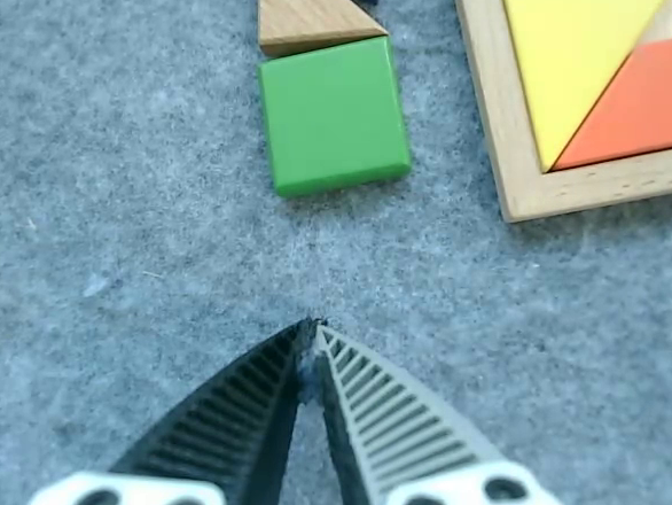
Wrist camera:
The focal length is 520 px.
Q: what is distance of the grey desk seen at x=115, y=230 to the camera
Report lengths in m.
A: Approx. 0.144 m
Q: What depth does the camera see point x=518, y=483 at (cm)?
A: Approx. 7.4 cm
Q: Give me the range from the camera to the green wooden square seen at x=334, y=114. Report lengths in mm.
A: Approx. 129 mm
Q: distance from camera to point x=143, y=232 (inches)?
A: Approx. 5.6 in
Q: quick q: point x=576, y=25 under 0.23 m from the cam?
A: Yes
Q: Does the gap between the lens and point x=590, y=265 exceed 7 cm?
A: Yes
